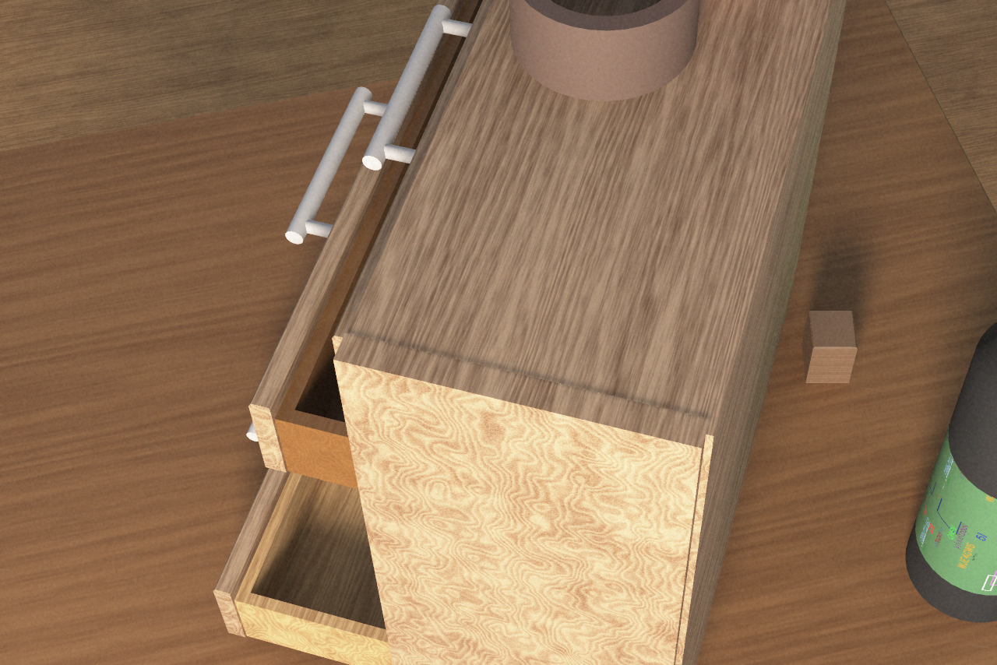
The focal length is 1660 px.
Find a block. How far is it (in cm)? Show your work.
Location: (829, 346)
Opposite edges: (829, 311), (829, 382)
Apparent span = 382 - 311 = 71 px
Real span ≈ 5.4 cm
Distance from the camera = focal length · real span / apparent span = 1660 · 5.4 / 71 = 126.3 cm
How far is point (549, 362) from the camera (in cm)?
73.4
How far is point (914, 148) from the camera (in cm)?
135.5
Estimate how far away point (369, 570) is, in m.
1.124
